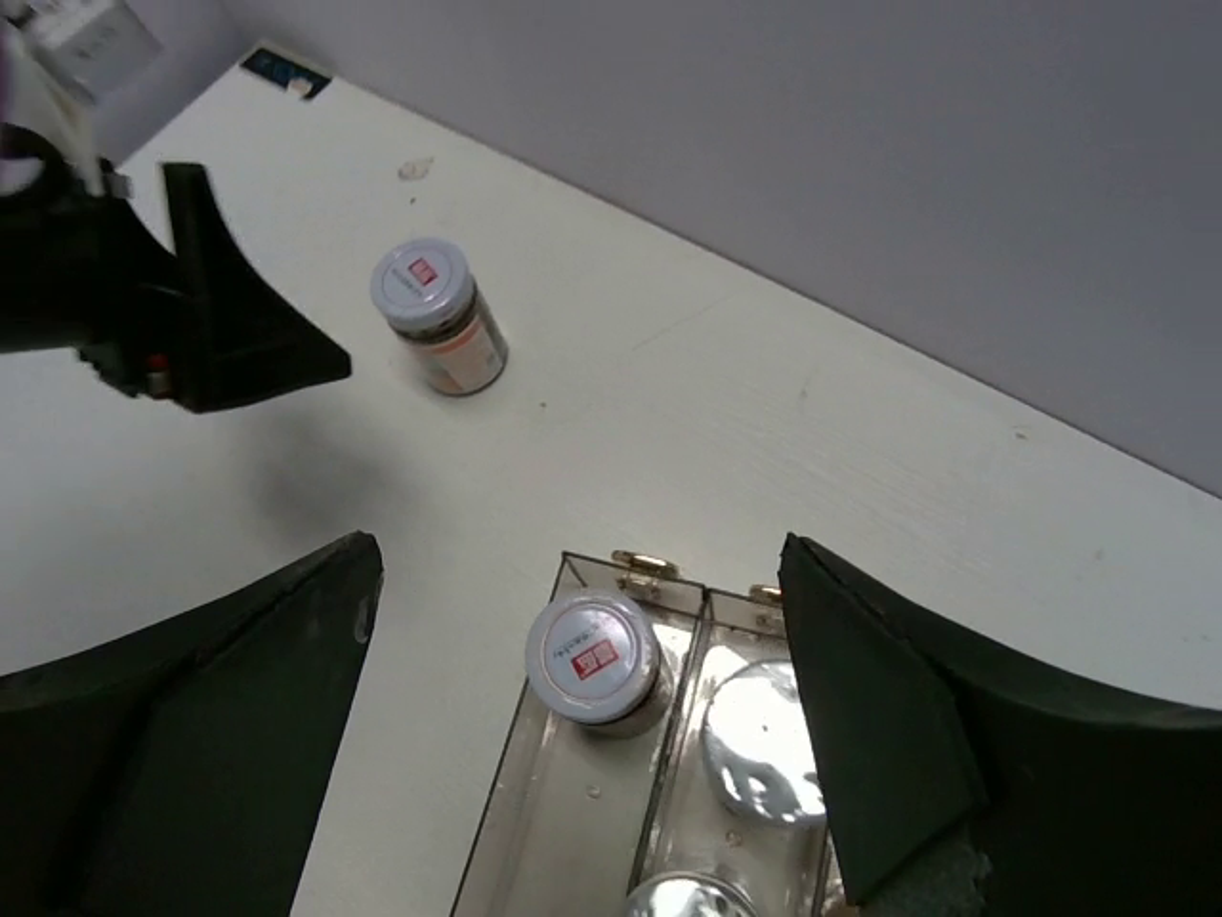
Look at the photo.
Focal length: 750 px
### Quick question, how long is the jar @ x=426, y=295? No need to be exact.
roughly 11 centimetres

